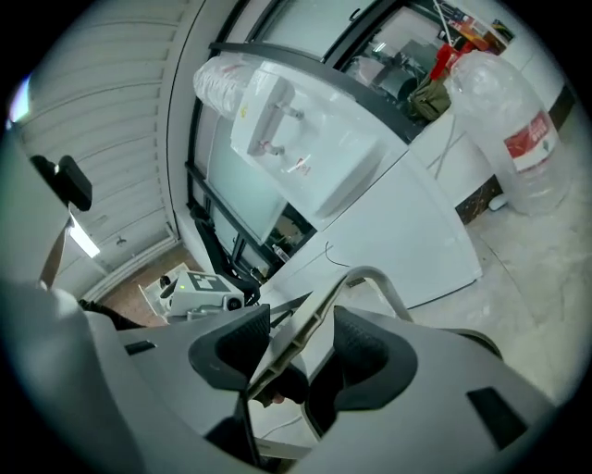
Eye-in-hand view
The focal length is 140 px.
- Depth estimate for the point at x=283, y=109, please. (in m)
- 0.260 m
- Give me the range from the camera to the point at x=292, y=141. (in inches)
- 13.4 in
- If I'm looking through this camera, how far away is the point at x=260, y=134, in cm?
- 35.2 cm
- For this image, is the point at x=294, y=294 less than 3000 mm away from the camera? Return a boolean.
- True
